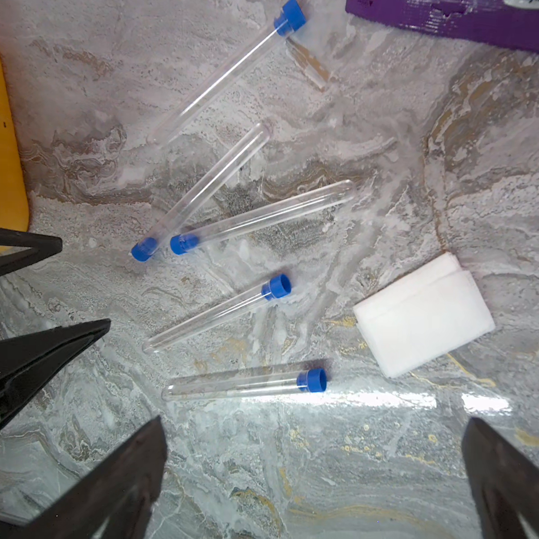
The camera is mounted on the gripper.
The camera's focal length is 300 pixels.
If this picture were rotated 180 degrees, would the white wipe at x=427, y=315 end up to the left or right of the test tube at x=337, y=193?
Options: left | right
left
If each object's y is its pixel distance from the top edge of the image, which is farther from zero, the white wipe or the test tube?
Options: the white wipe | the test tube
the white wipe
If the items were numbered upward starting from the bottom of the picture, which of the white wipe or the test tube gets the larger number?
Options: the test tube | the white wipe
the test tube
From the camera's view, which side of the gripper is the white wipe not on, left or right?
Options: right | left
left
